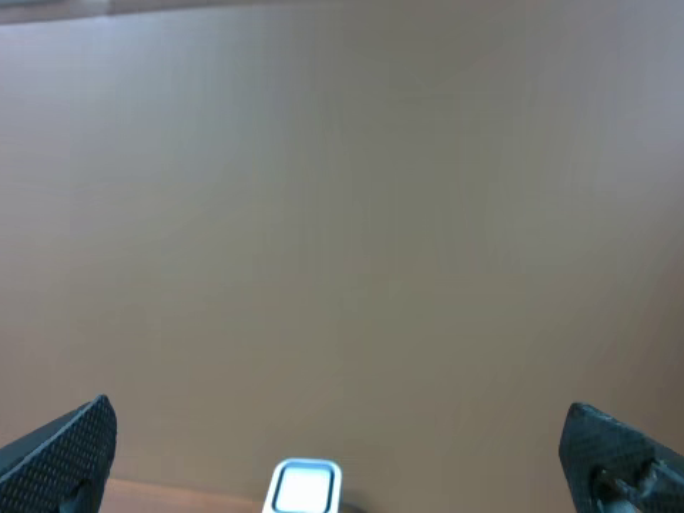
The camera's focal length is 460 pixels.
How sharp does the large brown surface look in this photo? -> It looks soft, with little fine detail visible.
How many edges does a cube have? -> A cube has twelve edges.
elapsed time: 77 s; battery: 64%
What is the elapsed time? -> The elapsed time is 77 seconds.
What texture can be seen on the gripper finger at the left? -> It has a fine, ridged or grid-like texture.
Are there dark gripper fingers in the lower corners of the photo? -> Yes, there are.
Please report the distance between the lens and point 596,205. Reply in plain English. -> The camera's distance to point 596,205 comes out to 56.5 cm.
